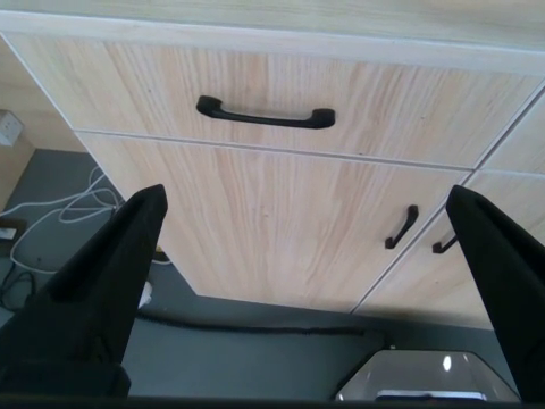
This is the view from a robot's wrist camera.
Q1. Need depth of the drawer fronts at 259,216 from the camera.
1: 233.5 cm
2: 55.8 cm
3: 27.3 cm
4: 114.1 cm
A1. 2

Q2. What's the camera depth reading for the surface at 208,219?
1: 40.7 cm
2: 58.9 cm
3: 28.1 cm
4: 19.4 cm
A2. 2

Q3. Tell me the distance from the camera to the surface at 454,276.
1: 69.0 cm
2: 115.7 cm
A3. 1

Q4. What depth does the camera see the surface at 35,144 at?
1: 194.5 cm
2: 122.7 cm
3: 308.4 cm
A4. 2

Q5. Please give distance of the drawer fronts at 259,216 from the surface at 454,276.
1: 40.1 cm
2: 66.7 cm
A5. 1

